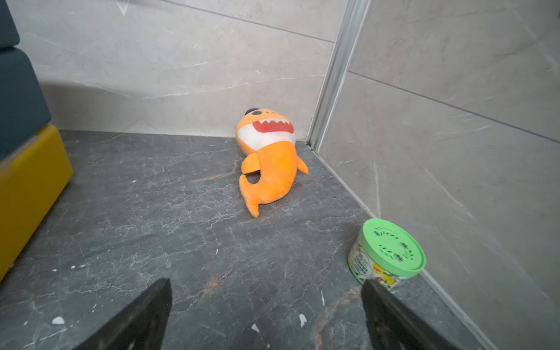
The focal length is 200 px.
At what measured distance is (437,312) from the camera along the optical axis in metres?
0.23

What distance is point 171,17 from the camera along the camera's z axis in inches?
13.86

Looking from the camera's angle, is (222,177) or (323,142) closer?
(222,177)

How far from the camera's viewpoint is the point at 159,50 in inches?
14.67

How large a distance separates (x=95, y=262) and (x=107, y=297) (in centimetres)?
4.2

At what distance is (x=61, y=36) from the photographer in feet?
1.08

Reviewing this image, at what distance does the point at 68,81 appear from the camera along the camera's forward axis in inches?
14.32

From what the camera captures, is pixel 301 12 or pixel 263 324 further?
pixel 301 12

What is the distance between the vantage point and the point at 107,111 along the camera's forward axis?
0.41 metres

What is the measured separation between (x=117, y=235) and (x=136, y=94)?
0.980ft

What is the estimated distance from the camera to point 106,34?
341 mm

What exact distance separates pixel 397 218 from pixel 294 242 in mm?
244

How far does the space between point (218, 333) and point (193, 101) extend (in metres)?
0.41

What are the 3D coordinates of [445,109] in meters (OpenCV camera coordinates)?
(0.280, -0.098, 0.312)

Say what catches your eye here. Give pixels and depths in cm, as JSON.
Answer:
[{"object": "green-lidded tin", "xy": [387, 251], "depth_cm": 21.8}, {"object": "orange shark plush", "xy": [270, 163], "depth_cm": 32.6}]

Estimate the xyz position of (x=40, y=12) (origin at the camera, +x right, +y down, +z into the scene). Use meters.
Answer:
(-0.359, -0.239, 0.308)

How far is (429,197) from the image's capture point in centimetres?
33.2

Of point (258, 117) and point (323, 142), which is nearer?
point (258, 117)
